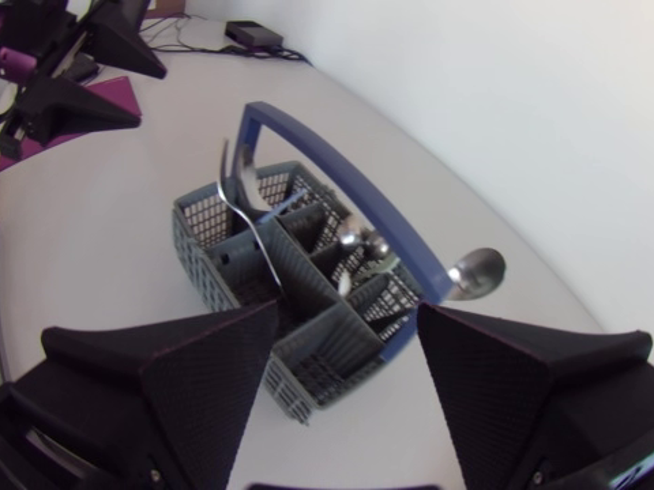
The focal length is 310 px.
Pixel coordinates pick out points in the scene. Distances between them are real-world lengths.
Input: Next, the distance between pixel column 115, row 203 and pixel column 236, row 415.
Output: 41.7 centimetres
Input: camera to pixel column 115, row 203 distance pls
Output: 37.1 centimetres
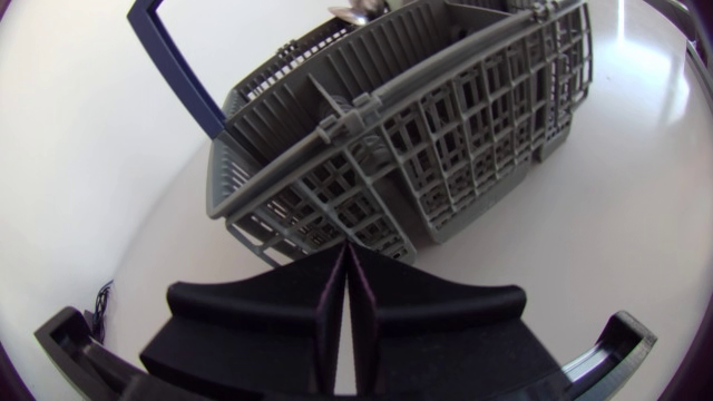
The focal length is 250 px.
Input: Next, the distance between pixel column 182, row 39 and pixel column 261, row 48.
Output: 20.7 centimetres
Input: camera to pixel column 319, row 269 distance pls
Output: 7.4 centimetres
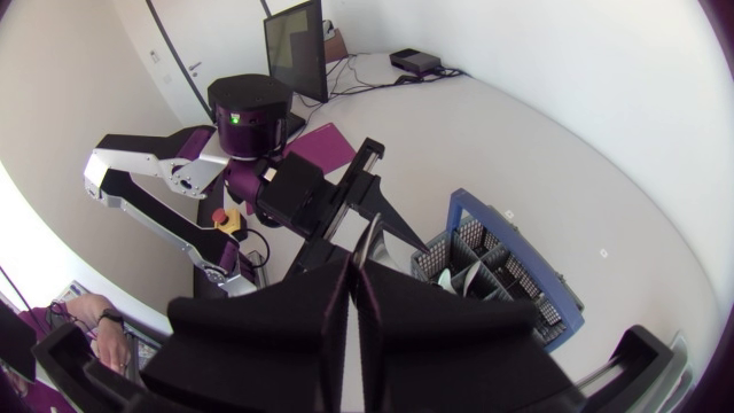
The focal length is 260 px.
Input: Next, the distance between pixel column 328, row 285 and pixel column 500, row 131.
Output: 71.7 centimetres
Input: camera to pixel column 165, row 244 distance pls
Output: 136.8 centimetres
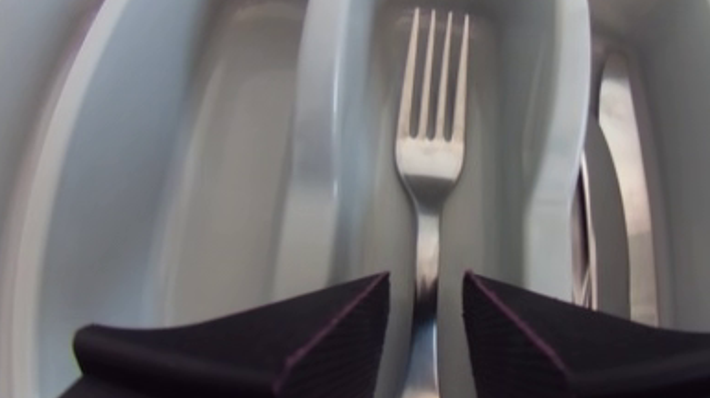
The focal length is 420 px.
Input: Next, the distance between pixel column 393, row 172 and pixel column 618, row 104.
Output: 9.5 centimetres
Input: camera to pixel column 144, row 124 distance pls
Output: 11.9 centimetres
